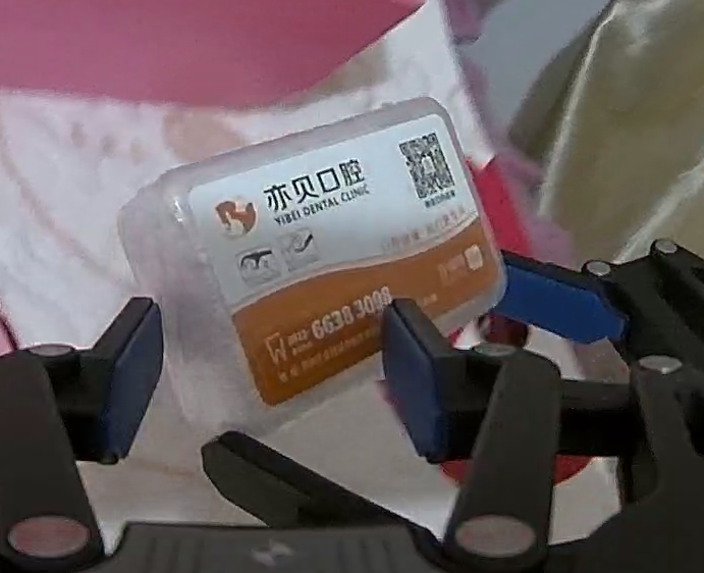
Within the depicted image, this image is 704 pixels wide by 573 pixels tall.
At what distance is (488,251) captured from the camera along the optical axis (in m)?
0.200

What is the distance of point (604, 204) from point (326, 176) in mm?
668

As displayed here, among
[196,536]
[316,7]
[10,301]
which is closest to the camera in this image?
[196,536]

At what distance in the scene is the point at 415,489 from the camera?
355 mm

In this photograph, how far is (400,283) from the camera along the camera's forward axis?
7.10 inches

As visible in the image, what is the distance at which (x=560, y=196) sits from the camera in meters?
0.733

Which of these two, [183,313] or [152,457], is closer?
[183,313]

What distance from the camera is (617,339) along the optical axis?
19.5 centimetres

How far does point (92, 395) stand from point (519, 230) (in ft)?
1.311

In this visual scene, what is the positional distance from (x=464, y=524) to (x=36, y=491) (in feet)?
0.136

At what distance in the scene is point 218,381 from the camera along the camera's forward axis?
160mm

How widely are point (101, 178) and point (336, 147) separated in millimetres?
161

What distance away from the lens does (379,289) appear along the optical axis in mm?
177

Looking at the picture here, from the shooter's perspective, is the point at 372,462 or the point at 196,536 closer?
the point at 196,536

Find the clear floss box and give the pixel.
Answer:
[310,252]

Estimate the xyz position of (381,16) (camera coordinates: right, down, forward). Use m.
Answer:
(0.014, -0.112, 0.305)

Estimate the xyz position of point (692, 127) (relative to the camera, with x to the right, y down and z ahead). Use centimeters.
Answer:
(35.3, -14.8, 71.7)

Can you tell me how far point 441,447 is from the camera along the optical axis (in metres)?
0.113
